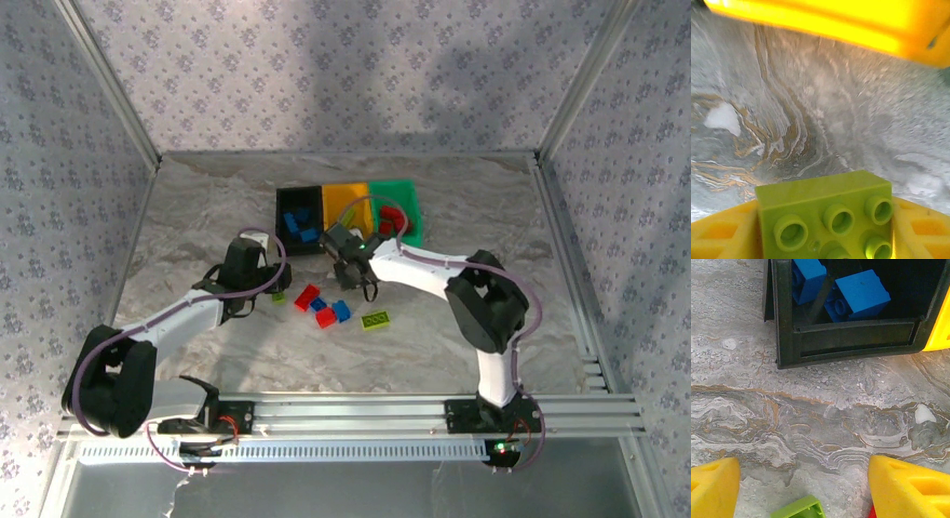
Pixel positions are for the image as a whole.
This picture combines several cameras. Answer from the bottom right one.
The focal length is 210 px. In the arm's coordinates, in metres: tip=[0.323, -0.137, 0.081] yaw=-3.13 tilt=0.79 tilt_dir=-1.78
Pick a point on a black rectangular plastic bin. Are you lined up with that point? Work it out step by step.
Black rectangular plastic bin: pixel (851, 340)
Spot straight below the gripper: (782, 464)
Offset right in the image ≈ 0.040 m
Offset up in the image ≈ 0.085 m
Image right, in the arm's axes = (cos(yaw), sin(yaw)) = (cos(-3.13), sin(-3.13)) = (-1.000, -0.012)
Image up, in the arm's axes = (-sin(yaw), cos(yaw)) = (0.012, -1.000)
Move = offset right · image right + offset up · image up = 0.040 · (-1.000, -0.012) + 0.085 · (0.012, -1.000) = (-0.039, -0.085) m
New position = tip + move = (0.323, -0.137) + (-0.039, -0.085) = (0.284, -0.222) m
Length of the move = √((-0.039)² + (-0.085)²) = 0.094 m
Lined up (within 0.02 m)? 0.094 ≥ 0.02, so no
